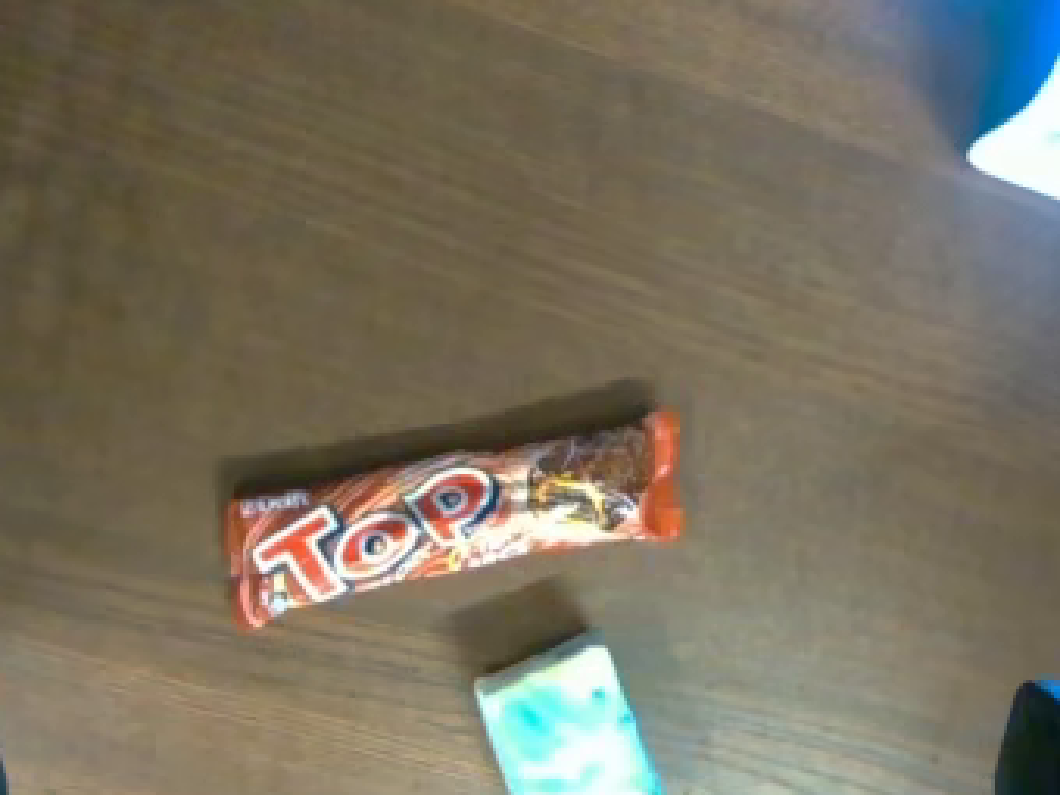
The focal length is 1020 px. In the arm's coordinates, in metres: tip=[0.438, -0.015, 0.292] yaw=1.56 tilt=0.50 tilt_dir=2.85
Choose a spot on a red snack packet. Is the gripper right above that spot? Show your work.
Red snack packet: pixel (419, 522)
Spot straight below the gripper: (388, 497)
Error right in the image ≈ 0.011 m
Error up in the image ≈ -0.009 m
Image right, in the arm's axes = (cos(yaw), sin(yaw)) = (cos(1.56), sin(1.56)) = (0.011, 1.000)
Image up, in the arm's axes = (-sin(yaw), cos(yaw)) = (-1.000, 0.011)
Move = error right × image right + error up × image up = 0.011 × (0.011, 1.000) + (-0.009) × (-1.000, 0.011) = (0.009, 0.011) m
New position = tip + move = (0.438, -0.015) + (0.009, 0.011) = (0.447, -0.004) m
Length of the move = √(0.009² + 0.011²) = 0.014 m
Lined up (within 0.02 m)? 0.014 < 0.02, so yes
